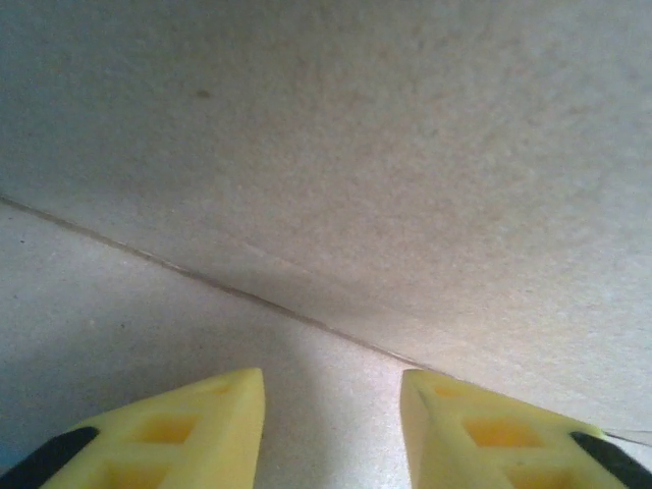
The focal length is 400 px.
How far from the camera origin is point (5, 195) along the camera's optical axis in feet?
0.30

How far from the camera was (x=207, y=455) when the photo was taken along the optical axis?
0.06 meters

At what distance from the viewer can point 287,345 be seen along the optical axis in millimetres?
110

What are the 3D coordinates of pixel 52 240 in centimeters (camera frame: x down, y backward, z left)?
(-0.1, -9.2, 6.4)

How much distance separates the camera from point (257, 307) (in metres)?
0.11

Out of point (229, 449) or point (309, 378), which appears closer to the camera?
point (229, 449)

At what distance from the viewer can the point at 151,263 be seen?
10.1 centimetres

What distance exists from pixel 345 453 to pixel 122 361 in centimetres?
6.2

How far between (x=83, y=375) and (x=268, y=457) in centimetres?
4.7

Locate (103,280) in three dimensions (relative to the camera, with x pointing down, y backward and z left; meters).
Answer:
(0.009, -0.095, 0.054)

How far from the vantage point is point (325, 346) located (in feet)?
0.38

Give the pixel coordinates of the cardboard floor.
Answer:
[357,173]

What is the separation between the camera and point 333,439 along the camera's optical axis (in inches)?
4.17

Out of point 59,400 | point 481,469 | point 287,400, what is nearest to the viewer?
point 481,469

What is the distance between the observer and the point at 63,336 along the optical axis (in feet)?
0.29

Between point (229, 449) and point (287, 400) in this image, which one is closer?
point (229, 449)

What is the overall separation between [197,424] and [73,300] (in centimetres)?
4.7

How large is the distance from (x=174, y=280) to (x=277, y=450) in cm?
5.0
